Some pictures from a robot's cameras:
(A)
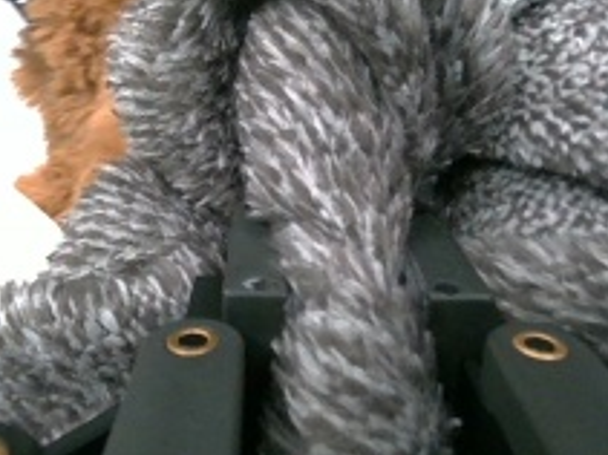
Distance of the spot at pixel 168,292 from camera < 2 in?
no
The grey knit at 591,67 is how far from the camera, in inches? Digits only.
3.7
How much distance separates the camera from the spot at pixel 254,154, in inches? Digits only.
3.4
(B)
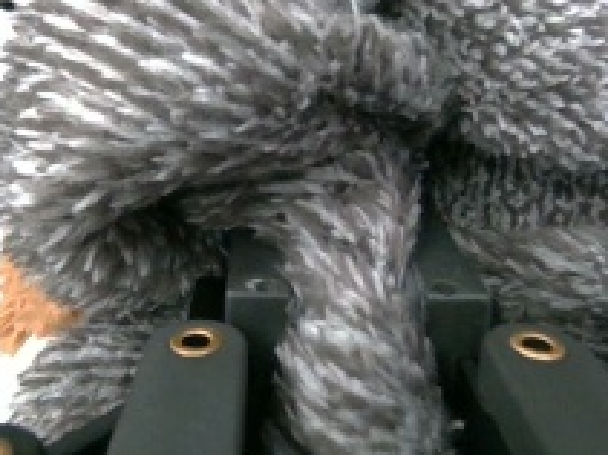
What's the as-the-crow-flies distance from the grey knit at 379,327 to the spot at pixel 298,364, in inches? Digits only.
0.4
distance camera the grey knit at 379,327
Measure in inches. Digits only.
2.9
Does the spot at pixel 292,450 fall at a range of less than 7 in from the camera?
yes
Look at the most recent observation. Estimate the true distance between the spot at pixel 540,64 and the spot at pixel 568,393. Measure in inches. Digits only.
1.8
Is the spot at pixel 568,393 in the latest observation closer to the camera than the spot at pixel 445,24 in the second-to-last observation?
yes
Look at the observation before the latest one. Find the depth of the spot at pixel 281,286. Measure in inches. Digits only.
3.1
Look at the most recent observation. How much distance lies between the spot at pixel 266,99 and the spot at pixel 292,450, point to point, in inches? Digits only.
1.6
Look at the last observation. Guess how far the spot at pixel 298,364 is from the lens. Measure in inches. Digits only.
2.9
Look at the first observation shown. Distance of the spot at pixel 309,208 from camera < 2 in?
no
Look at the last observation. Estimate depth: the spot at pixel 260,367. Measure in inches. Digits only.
3.1
